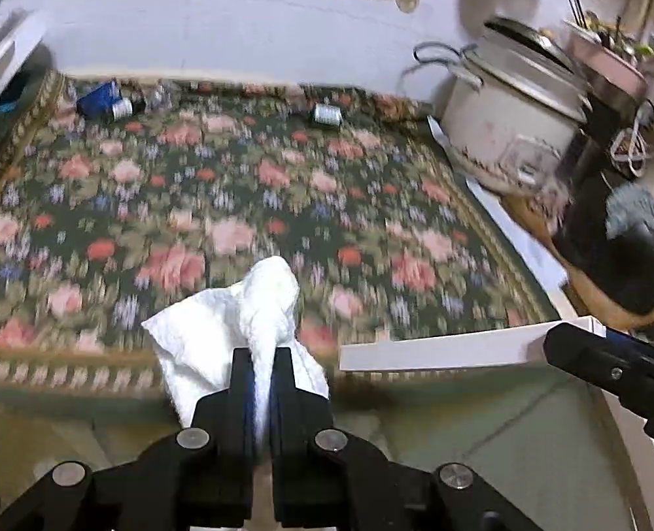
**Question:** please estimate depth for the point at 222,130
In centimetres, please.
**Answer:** 57.4

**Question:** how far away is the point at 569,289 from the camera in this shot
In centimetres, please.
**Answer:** 51.0

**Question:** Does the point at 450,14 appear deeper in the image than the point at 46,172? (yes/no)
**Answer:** Yes

